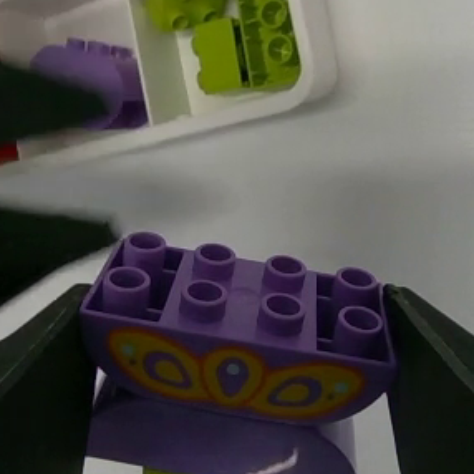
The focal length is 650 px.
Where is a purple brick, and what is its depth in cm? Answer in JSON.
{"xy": [206, 327], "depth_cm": 12.4}
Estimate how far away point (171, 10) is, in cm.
29.6
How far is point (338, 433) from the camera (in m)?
0.141
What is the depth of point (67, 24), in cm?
36.7
